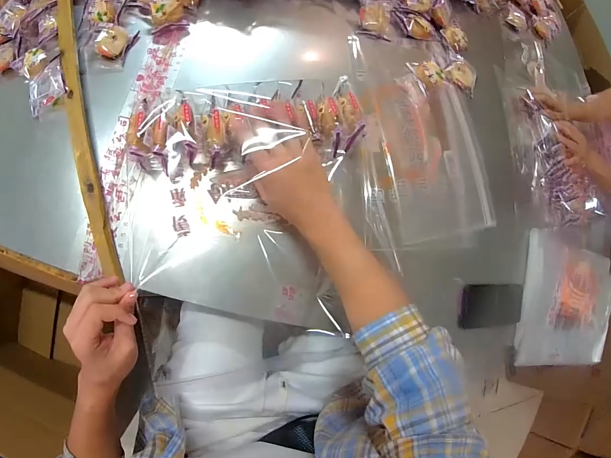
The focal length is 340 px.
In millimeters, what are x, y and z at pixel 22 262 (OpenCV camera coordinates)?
(-437, 64, 391)

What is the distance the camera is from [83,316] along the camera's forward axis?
261mm

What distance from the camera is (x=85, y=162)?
1.313 ft

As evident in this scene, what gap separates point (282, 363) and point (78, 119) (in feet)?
1.717

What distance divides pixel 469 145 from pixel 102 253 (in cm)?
65.6

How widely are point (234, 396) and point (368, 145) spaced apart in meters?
0.450

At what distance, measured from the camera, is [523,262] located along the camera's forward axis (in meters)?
0.578

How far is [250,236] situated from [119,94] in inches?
12.62

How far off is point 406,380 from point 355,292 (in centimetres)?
12.1

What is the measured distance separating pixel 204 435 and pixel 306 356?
21.7cm

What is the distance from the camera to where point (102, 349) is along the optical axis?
27.0 centimetres

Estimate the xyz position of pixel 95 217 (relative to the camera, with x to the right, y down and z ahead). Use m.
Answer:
(-0.288, -0.011, 0.403)

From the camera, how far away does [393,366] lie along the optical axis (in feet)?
1.018

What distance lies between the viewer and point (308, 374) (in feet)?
1.730

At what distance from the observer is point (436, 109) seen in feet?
1.920

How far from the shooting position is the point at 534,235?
0.586 meters

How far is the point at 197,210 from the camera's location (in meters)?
0.453

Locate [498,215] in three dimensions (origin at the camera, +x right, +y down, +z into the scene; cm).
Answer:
(38.0, -1.8, 58.5)
